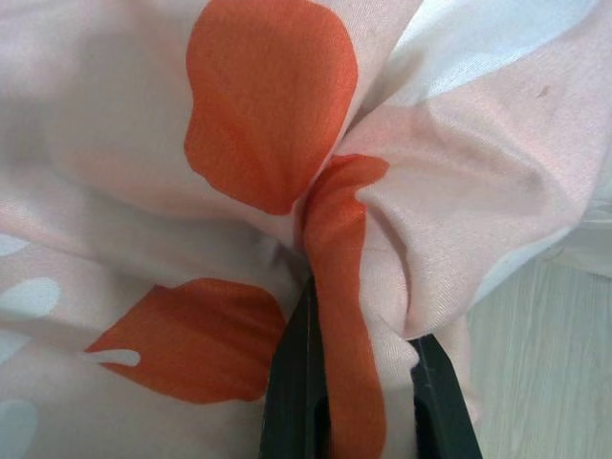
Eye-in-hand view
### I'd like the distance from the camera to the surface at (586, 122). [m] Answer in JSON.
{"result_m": 0.078}

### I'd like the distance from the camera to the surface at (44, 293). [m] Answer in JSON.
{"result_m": 0.081}

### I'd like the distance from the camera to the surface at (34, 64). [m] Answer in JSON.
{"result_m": 0.068}

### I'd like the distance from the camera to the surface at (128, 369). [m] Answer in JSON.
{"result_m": 0.084}

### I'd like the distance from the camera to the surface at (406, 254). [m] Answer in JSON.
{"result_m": 0.063}

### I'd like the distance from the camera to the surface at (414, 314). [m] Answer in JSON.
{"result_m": 0.064}

